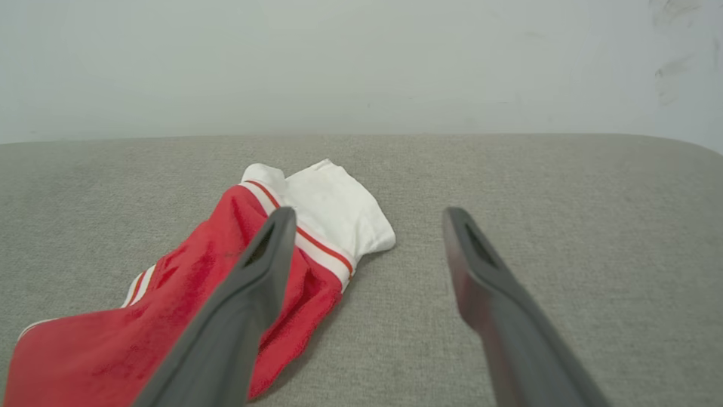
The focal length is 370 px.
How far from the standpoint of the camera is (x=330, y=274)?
22.9 cm

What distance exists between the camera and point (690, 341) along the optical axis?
20.2cm

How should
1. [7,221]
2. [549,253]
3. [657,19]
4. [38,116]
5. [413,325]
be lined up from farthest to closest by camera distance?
[38,116] → [657,19] → [7,221] → [549,253] → [413,325]

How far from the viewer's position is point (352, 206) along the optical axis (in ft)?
0.901

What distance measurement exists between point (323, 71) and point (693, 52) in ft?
1.727

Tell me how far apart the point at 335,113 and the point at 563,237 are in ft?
1.391

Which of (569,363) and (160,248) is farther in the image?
(160,248)

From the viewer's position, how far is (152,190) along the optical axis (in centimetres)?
35.5

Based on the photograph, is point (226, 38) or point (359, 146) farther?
point (226, 38)

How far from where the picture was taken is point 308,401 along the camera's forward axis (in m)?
0.192

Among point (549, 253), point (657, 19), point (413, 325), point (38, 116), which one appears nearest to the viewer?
point (413, 325)

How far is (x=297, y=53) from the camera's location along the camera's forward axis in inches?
21.77

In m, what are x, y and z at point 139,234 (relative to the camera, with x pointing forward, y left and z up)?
(0.303, 0.183, -0.025)

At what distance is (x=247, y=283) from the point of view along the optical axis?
3.20 inches

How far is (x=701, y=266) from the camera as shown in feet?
0.798

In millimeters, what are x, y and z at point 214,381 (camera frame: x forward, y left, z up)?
(63, 25, -31)

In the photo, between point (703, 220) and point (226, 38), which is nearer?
point (703, 220)

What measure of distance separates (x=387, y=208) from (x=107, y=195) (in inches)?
10.69

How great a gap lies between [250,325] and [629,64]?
63.2 cm

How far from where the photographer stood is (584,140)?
40.2 cm

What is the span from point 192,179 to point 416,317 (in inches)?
10.42

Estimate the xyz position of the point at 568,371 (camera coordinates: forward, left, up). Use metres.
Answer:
(0.061, -0.035, -0.028)

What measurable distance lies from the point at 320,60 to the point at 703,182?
1.591ft
